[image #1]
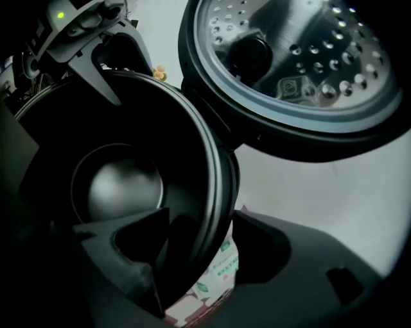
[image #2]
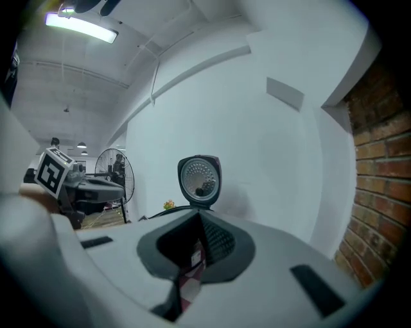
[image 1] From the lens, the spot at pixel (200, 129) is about 8.2 centimetres away.
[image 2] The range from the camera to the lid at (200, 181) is 51.3 centimetres.
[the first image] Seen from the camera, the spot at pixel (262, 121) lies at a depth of 7.4 centimetres.
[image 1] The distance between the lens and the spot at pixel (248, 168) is 28.6 centimetres.
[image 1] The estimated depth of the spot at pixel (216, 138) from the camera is 11.0 centimetres.
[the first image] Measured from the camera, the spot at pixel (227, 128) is 10.3 centimetres away.
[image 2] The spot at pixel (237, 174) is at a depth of 58.1 centimetres.
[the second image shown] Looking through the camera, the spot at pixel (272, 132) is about 47.6 centimetres away.
